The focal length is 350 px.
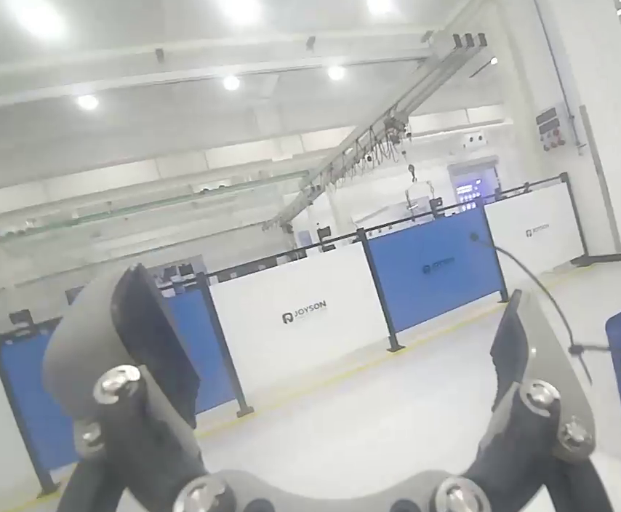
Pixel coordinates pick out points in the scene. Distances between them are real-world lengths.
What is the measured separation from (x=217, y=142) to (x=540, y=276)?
5333 millimetres

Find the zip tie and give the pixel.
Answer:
(529, 274)

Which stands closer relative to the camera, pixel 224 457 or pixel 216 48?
pixel 224 457

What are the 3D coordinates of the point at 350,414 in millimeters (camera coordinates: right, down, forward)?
(261, 1036, 2196)

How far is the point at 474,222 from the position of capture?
3492 mm

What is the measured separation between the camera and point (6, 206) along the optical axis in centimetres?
529.2

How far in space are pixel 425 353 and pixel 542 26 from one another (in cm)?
387.8

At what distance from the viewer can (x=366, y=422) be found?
2.036 meters

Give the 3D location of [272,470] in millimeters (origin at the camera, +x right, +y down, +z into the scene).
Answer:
(-214, 1176, 1846)

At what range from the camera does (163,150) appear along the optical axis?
594.9 centimetres

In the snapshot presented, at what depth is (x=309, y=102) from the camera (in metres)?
6.320

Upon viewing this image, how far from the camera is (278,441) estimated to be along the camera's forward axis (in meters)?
2.147

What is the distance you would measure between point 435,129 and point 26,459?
6.955 meters

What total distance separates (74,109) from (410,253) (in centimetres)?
511.1

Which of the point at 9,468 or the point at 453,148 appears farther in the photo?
the point at 453,148

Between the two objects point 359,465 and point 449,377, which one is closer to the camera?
point 359,465

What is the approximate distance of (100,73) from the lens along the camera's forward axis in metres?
4.672

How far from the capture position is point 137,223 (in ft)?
20.916
